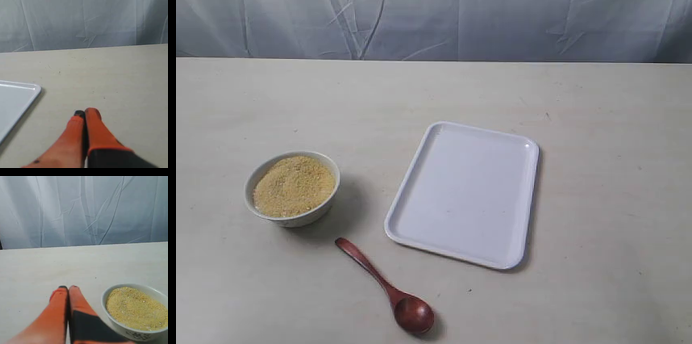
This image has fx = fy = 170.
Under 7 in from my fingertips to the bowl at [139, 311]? No
